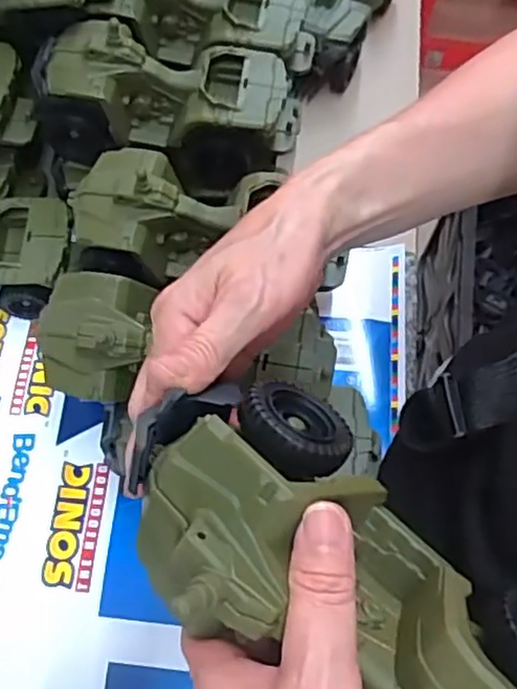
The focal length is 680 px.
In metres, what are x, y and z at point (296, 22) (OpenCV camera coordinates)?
(0.028, -0.246, 0.550)

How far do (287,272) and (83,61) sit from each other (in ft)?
0.98

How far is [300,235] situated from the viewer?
295mm

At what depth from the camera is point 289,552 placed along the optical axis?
22.6 centimetres

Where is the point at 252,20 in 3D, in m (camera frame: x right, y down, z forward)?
(-0.006, -0.262, 0.577)

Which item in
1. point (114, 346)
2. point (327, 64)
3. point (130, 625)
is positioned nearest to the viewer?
point (114, 346)

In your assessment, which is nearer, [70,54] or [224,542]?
[224,542]

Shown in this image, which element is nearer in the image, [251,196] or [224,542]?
[224,542]

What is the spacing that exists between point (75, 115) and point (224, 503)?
370mm

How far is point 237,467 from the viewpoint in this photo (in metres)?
0.23

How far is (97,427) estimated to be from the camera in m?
0.53

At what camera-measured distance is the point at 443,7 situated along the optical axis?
5.754 feet

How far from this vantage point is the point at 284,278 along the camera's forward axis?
284mm

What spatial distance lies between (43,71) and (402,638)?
449mm

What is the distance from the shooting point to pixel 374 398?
554mm

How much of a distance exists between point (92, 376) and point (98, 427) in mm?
115

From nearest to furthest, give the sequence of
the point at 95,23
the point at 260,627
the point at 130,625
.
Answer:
the point at 260,627 → the point at 130,625 → the point at 95,23

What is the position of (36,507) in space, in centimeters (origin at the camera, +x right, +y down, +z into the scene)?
(-16.9, 12.4, 49.8)

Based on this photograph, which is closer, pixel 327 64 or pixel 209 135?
pixel 209 135

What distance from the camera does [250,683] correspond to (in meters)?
0.22

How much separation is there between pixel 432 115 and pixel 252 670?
0.26m

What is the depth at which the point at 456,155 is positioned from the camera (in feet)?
1.11

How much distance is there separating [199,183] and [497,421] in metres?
0.34
